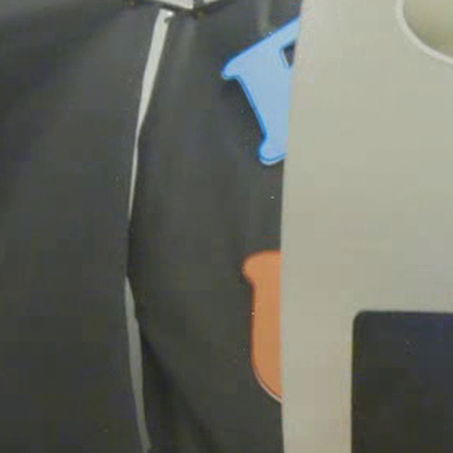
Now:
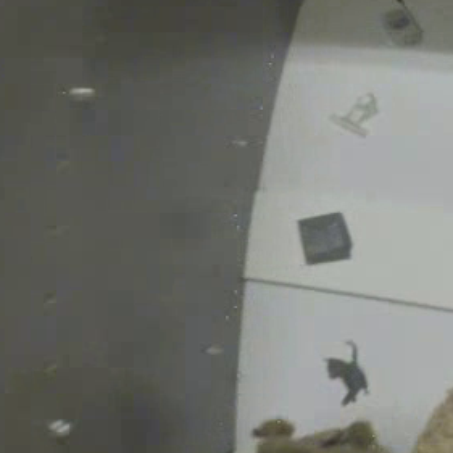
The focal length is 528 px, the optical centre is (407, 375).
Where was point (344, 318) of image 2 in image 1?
out of view
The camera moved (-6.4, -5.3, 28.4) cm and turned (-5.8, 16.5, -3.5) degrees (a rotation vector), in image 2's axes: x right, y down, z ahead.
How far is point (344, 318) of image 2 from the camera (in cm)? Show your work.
Same point in image 1: out of view, so can't triangulate
Estimated depth ~ 37.3 cm
